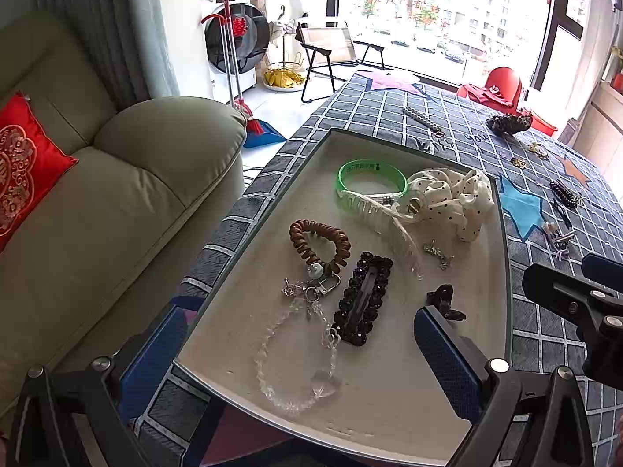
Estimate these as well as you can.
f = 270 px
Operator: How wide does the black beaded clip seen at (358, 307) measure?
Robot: 2.9 centimeters
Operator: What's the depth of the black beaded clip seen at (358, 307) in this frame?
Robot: 18.7 centimeters
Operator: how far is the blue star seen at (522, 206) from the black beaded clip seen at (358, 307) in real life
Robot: 28.5 centimeters
